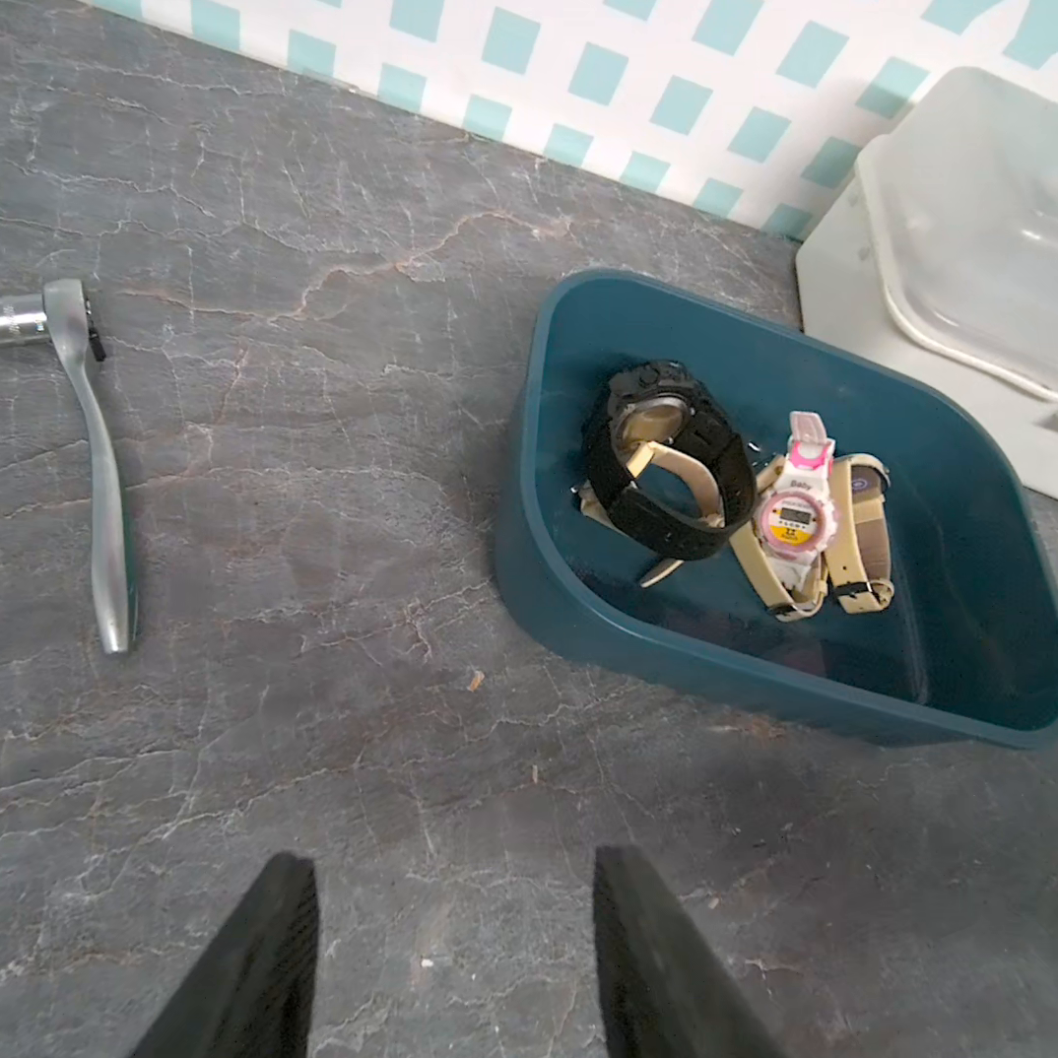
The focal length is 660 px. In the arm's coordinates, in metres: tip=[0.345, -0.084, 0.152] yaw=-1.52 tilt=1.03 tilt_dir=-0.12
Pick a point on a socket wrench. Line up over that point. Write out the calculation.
Socket wrench: at (105, 477)
Where the gripper would land: (327, 917)
Error right in the image ≈ -0.095 m
Error up in the image ≈ 0.129 m
Image right, in the arm's axes = (cos(yaw), sin(yaw)) = (cos(-1.52), sin(-1.52)) = (0.051, -0.999)
Image up, in the arm's axes = (-sin(yaw), cos(yaw)) = (0.999, 0.051)
Move = error right × image right + error up × image up = -0.095 × (0.051, -0.999) + 0.129 × (0.999, 0.051) = (0.124, 0.101) m
Target = tip + move = (0.345, -0.084) + (0.124, 0.101) = (0.469, 0.017) m
Length of the move = √(0.124² + 0.101²) = 0.160 m
Lined up before moving (within 0.02 m)? 0.160 ≥ 0.02, so no
